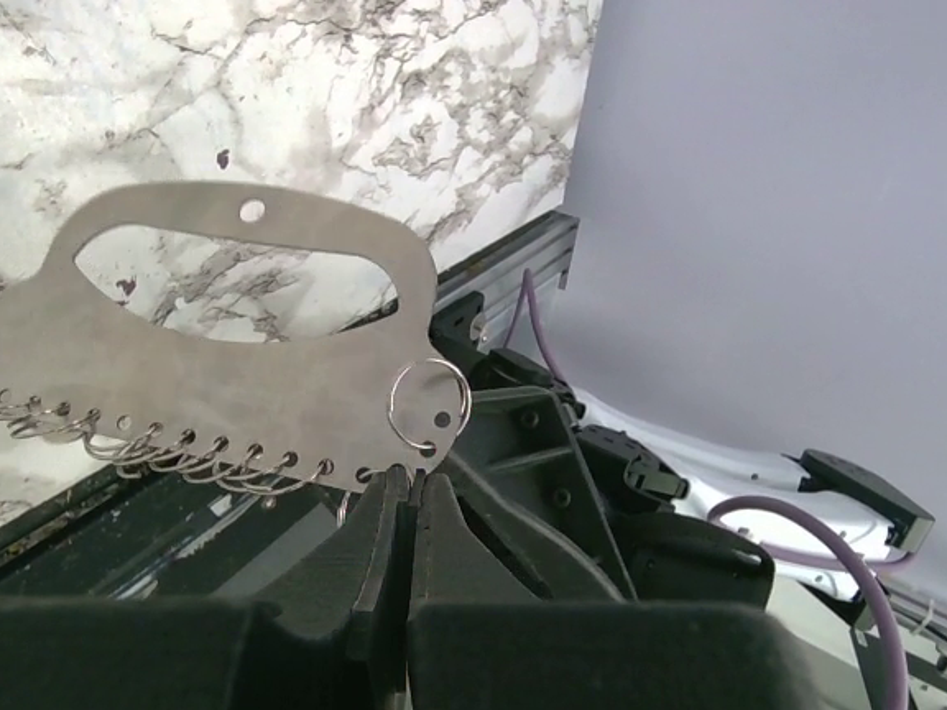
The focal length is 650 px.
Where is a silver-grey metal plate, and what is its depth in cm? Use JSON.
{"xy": [51, 341], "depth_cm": 19.4}
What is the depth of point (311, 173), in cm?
37.6
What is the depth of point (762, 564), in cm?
28.2
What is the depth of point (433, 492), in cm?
12.4
